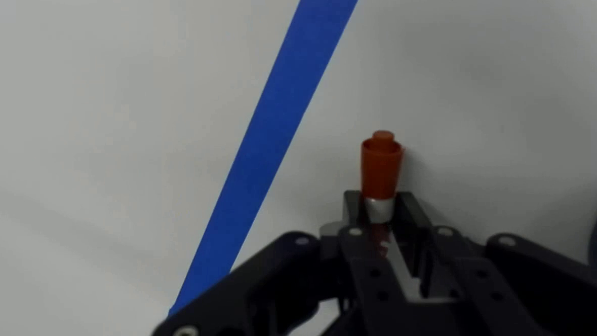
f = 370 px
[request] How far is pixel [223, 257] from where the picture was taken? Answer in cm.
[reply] About 22.0 cm
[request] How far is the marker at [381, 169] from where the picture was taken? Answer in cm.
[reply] About 14.5 cm
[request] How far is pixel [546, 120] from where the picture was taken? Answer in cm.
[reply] About 15.7 cm
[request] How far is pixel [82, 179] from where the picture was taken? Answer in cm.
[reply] About 22.9 cm
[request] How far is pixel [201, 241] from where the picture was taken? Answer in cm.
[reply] About 22.1 cm
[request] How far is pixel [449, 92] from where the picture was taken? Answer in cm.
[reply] About 16.3 cm
